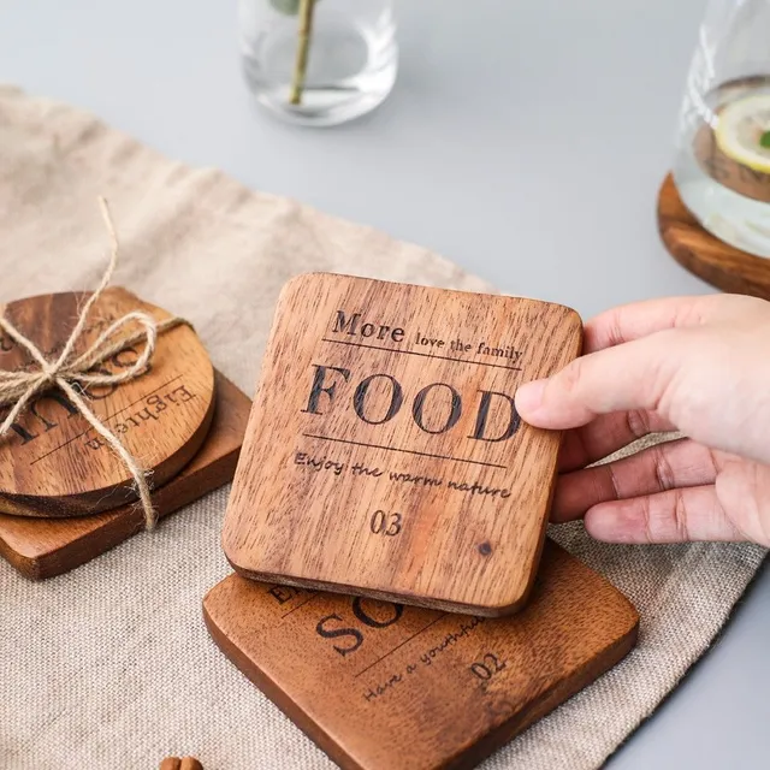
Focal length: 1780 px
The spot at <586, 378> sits 49 cm from the camera.
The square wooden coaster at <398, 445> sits 50 cm from the camera.
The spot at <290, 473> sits 50 cm from the camera.
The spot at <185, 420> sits 54 cm from the camera.
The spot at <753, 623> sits 53 cm from the camera.
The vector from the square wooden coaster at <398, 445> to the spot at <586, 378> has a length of 6 cm.
